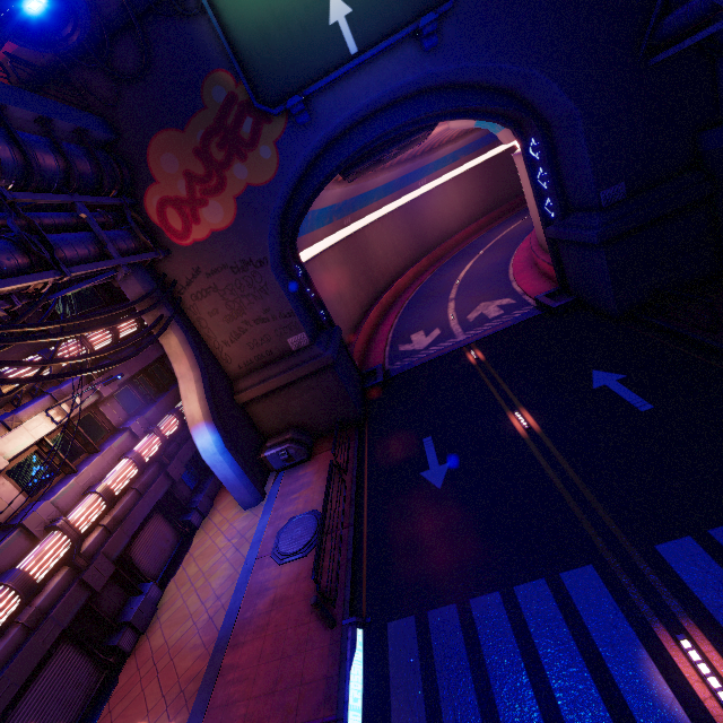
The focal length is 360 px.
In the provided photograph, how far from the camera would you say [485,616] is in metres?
8.12

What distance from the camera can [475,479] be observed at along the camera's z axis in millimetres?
11688

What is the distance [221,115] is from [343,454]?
14.1m

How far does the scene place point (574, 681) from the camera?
6539 mm

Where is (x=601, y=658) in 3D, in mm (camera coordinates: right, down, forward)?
(4415, 5454, 6648)

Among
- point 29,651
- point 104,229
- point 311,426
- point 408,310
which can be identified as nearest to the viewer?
point 29,651

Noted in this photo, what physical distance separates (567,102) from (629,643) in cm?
1639

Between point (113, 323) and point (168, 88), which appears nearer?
point (113, 323)

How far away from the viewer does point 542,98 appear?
14.2 meters

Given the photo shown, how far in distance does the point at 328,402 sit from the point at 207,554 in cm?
793

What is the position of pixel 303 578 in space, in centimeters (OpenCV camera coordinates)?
(-179, 667, 1109)

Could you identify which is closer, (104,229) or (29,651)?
(29,651)

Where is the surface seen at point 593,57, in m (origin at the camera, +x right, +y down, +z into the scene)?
(8.15, -10.69, 12.69)

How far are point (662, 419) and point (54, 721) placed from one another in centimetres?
1880

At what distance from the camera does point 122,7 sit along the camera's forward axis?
1217 cm

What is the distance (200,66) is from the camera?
13016mm

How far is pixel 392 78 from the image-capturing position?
42.8 ft

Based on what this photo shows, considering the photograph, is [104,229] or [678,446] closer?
[678,446]

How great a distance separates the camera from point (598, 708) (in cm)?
612

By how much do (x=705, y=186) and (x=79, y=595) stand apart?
25.5 m

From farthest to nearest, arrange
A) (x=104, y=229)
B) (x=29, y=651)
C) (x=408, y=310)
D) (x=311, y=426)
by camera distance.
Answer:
(x=408, y=310), (x=311, y=426), (x=104, y=229), (x=29, y=651)

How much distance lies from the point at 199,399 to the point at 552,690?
1384 cm

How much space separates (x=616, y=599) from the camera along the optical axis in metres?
7.30
